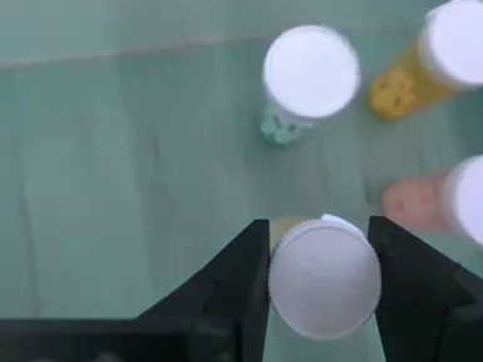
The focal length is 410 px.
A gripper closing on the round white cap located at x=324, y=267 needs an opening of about 22 mm.
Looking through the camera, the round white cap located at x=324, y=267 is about 83 mm away.
